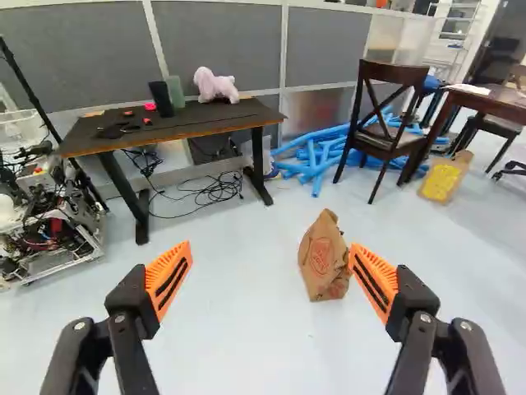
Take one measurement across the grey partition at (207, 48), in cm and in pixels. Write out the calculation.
Physical size ≈ 81.5 cm
Edge pixels: (163, 48), (279, 48)
Apparent size = 279 − 163 = 116 px
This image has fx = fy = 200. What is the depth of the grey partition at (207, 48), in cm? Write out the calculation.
Distance from the camera = focal length × physical size ÷ apparent size = 200 × 81.5 ÷ 116 = 140.5 cm
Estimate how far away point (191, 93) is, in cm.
140.4
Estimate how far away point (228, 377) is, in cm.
75.6
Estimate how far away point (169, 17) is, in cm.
113.4
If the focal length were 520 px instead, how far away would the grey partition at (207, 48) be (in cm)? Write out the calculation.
Distance from the camera = focal length × physical size ÷ apparent size = 520 × 81.5 ÷ 116 = 365.3 cm
